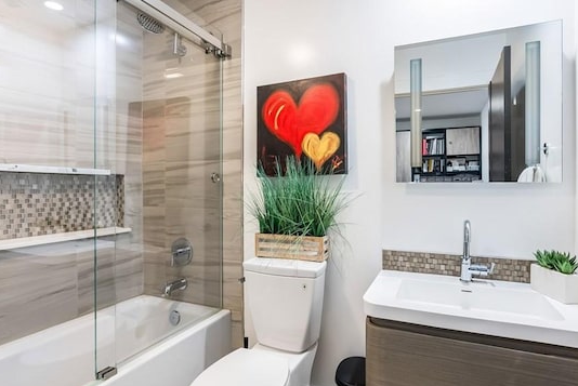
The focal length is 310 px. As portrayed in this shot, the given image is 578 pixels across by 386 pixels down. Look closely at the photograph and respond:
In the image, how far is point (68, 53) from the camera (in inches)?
71.2

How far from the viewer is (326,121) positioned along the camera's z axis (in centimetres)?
163

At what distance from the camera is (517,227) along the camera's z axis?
1306mm

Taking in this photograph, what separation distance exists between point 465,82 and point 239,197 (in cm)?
136

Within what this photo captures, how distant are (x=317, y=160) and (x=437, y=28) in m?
0.85

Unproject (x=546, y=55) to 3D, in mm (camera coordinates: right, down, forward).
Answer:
(1076, -574, 1240)

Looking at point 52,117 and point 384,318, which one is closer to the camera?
point 384,318

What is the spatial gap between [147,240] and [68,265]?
16.1 inches

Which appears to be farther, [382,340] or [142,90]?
[142,90]

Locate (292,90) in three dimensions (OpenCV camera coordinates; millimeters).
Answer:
(26, -569, 1724)

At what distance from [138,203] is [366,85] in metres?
1.54

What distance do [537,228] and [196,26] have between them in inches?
81.2

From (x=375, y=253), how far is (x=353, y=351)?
0.54 m

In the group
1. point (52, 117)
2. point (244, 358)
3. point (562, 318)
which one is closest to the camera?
point (562, 318)

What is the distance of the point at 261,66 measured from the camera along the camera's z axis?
187 cm

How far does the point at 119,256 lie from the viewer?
1852 millimetres

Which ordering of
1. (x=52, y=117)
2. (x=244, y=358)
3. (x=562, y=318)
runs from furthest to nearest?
(x=52, y=117), (x=244, y=358), (x=562, y=318)

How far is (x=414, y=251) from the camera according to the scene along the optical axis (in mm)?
1488

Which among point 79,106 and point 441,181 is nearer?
point 441,181

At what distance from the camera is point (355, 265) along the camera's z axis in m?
1.62

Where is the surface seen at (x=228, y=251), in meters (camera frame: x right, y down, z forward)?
(-0.37, 0.37, 1.98)

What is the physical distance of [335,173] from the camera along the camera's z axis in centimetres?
161

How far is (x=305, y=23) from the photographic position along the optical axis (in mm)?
1750
